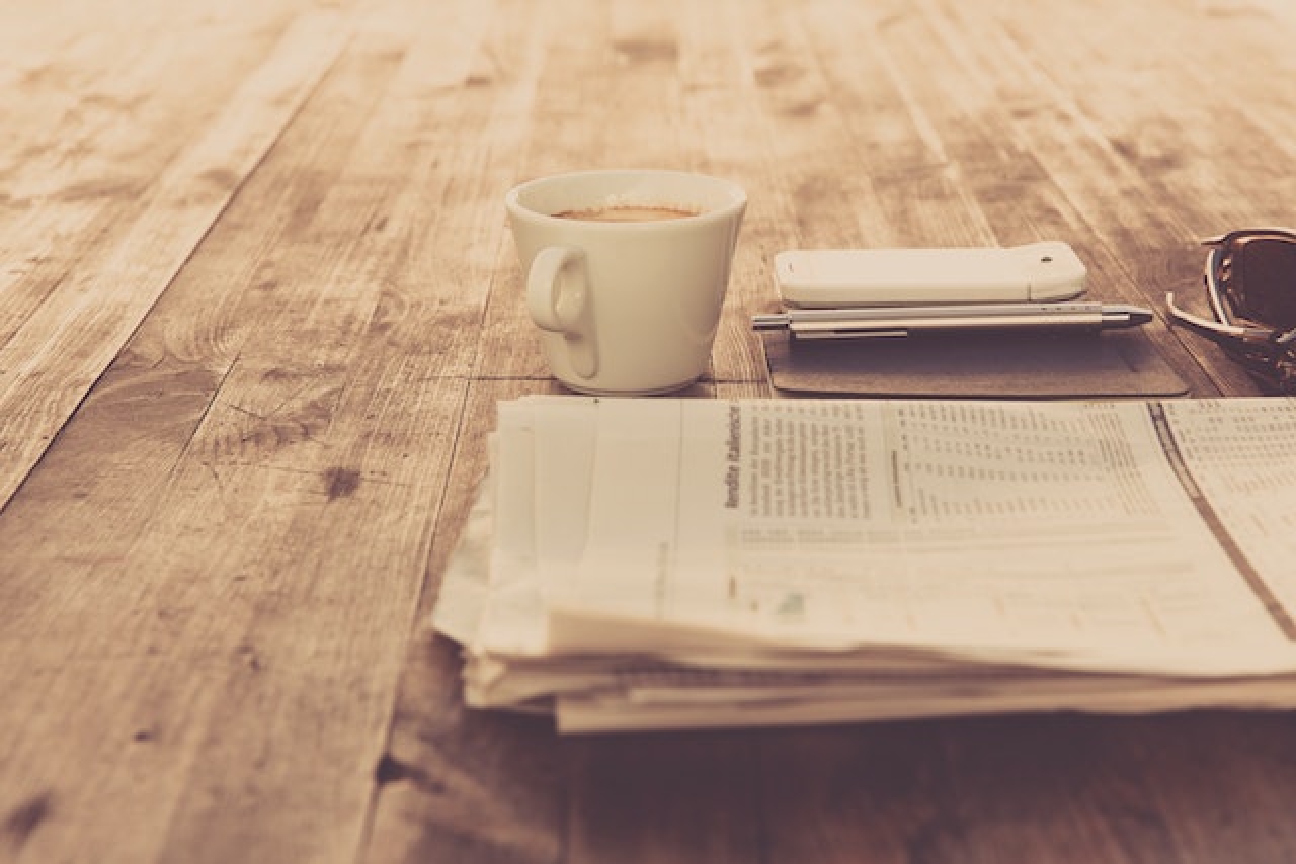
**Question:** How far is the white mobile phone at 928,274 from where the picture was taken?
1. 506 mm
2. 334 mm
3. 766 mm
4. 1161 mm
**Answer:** 3

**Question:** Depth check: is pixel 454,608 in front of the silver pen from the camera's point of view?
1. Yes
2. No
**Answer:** 1

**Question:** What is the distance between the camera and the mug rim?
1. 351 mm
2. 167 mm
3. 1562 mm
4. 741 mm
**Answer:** 4

